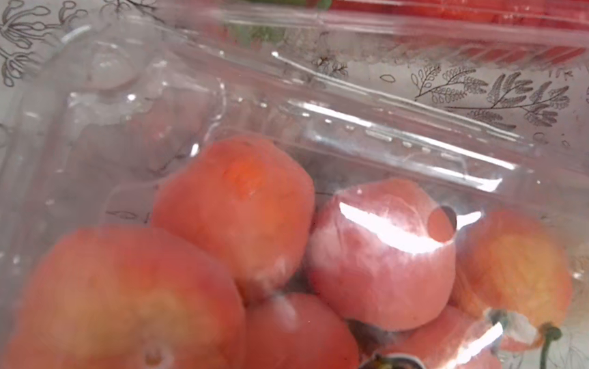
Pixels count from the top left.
(1) I want to know how far the point at <413, 55> is from the camera. [inches] Roughly is fine. Say it as you would aloud.
Solution: Seven inches
(2) What's the distance to the point at <278, 236> from the camera position? [inches] Roughly is fine. Say it as you would aloud.
Solution: Five inches
(3) Camera distance of the point at <278, 199>? [inches] Roughly is fine. Say it as you would aloud.
Solution: Five inches
(4) So how far away from us is the point at <20, 35> in this picture? [inches] Roughly is fine. Say it as you would aloud.
Solution: Six inches
(5) Give an estimate of the distance between the point at <452, 52> and the point at <99, 12>. [inches] Roughly is fine. Say it as you would aloud.
Solution: Five inches
